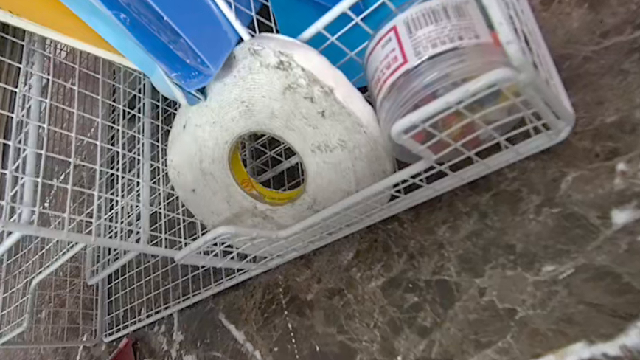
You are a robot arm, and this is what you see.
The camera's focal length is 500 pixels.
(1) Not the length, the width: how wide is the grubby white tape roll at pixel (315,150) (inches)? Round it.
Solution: roughly 3 in
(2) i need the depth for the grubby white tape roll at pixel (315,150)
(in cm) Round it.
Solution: roughly 23 cm
